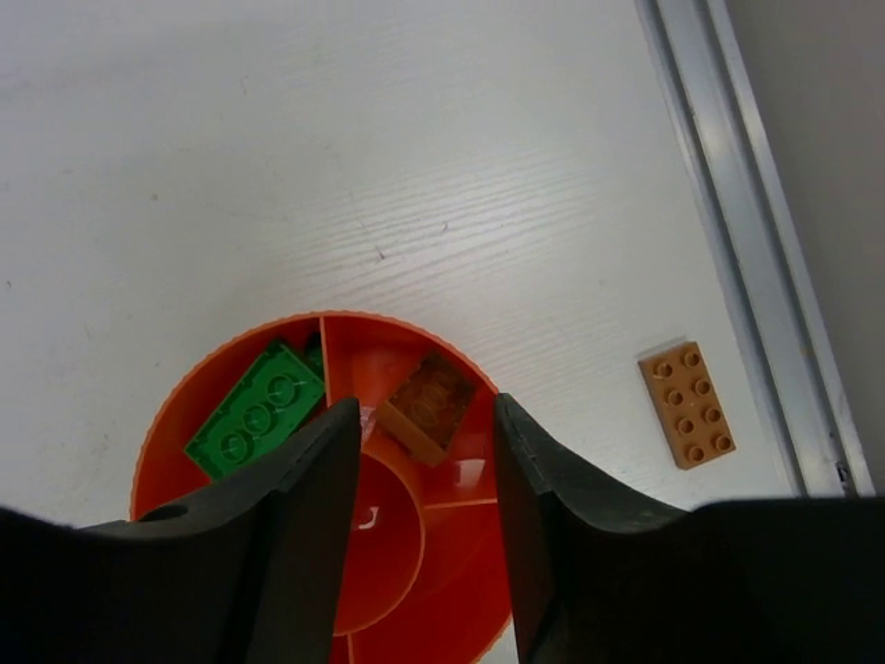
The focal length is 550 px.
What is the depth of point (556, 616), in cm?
6.0
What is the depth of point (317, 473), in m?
0.095
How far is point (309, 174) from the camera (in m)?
0.292
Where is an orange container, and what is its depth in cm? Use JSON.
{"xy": [425, 598], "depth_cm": 25.0}
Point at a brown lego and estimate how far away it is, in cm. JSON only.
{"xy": [678, 379], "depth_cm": 29.9}
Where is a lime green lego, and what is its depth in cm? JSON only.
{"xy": [281, 388], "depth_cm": 22.7}
